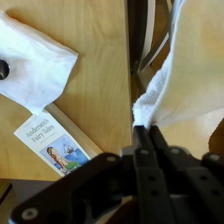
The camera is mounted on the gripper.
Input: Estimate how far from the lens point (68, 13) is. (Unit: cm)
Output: 43.0
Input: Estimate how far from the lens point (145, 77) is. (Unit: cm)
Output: 64.3
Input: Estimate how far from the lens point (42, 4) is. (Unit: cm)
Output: 42.8
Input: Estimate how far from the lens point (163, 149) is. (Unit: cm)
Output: 13.3
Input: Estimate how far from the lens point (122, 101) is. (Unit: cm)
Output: 49.8
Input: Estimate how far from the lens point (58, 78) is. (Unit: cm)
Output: 47.9
